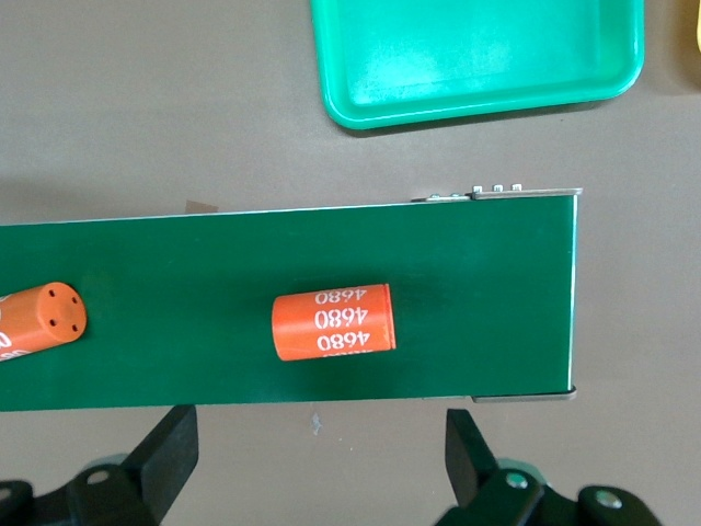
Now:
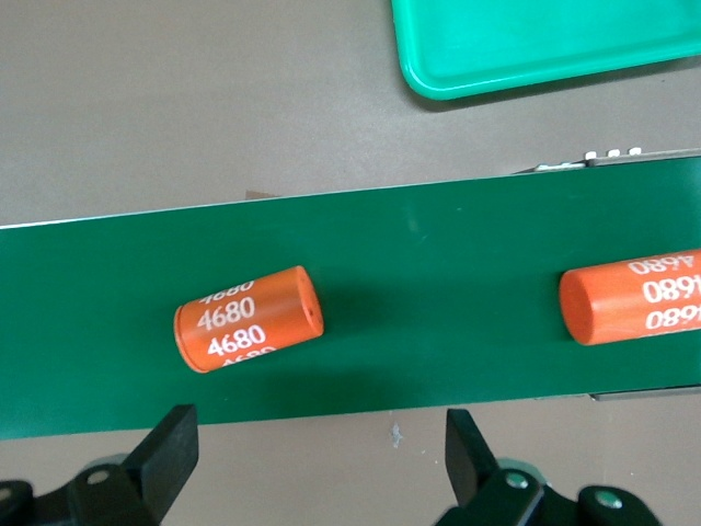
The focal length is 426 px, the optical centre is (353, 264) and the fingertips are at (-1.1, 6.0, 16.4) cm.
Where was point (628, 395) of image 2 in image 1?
[502, 399]
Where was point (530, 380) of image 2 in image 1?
[416, 383]
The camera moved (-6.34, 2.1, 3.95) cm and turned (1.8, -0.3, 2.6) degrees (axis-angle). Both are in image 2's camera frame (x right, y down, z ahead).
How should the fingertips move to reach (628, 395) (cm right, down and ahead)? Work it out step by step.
In image 1: (502, 399)
Lens distortion: small
Without the rotation = (502, 399) rotated by (-1.8, 0.3, -2.6) degrees = (512, 407)
Shift in x = 512 - 628 = -116 px
Pixels from centre = 512 - 353 = 159 px
Depth = (focal length * move right - pixels from centre * move ahead) / shift = (426 * (-6.34) - 159 * 3.95) / (-116) = (-2700.84 - 628.05) / (-116) = -3328.89 / (-116) = 28.7 cm
Right of the camera ≈ 18.8 cm
Down from the camera ≈ 8.9 cm
Offset = (right, down, depth) - fingertips = (18.8, 8.9, 28.7) - (-1.1, 6.0, 16.4) = (19.9, 2.9, 12.3) cm
Between the fingers? no
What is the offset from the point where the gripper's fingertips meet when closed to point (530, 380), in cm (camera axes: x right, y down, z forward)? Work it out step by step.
In image 1: (416, 383)
Lens distortion: small
Without the rotation = (416, 383) rotated by (-1.8, 0.3, -2.6) degrees = (425, 395)
Shift in x = 425 - 530 = -105 px
Pixels from centre = 425 - 353 = 72 px
Depth = (focal length * move right - pixels from centre * move ahead) / shift = (426 * (-6.34) - 72 * 3.95) / (-105) = (-2700.84 - 284.4) / (-105) = -2985.24 / (-105) = 28.4 cm
Right of the camera = (x - centre x) * depth / focal length = (530 - 353) * 28.4 / 426 = 11.8 cm
Down from the camera = (y - centre y) * depth / focal length = (380 - 264) * 28.4 / 426 = 7.7 cm
Offset = (right, down, depth) - fingertips = (11.8, 7.7, 28.4) - (-1.1, 6.0, 16.4) = (12.9, 1.7, 12.0) cm
Between the fingers? no
